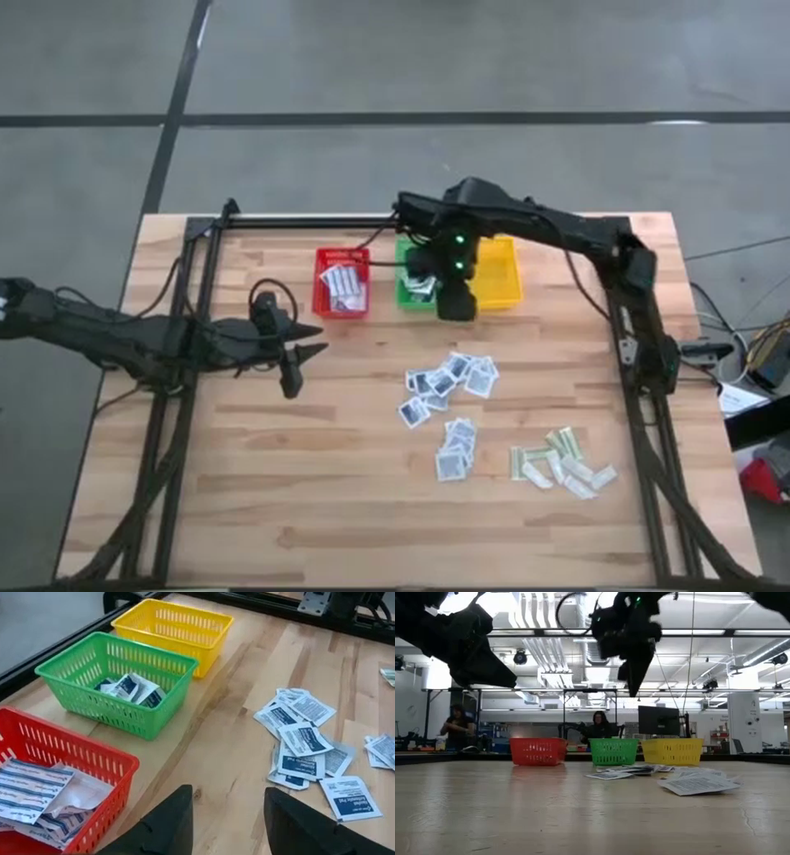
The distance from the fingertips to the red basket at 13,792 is 0.206 m.
